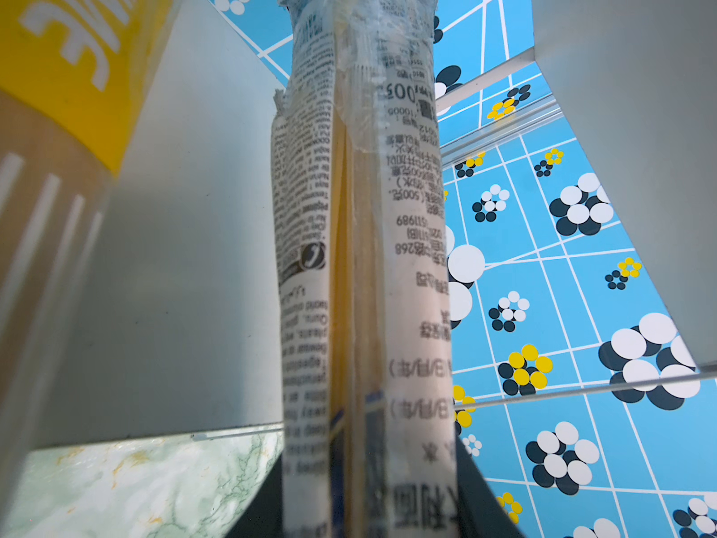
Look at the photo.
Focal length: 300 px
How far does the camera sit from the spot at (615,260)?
20.2 inches.
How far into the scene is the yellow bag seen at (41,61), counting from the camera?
2.4 inches.
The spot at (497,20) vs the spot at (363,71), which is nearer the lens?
The spot at (363,71).
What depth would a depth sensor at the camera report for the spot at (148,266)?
4.0 inches.
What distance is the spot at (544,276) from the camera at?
22.3 inches.
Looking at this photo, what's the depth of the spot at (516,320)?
23.1 inches.
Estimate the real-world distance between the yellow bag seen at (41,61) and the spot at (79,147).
0.6 inches.
